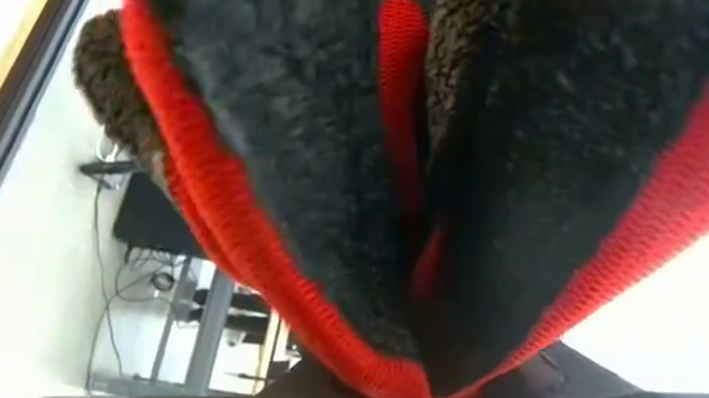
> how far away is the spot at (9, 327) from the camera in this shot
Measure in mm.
1778 mm
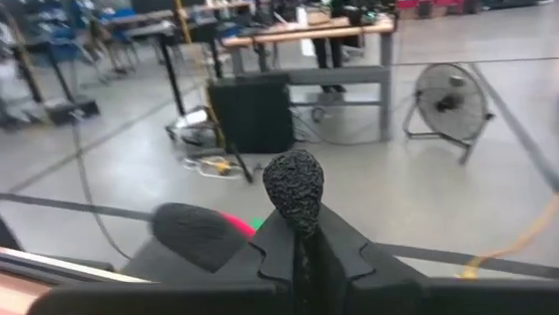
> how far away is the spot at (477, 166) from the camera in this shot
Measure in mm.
2122 mm
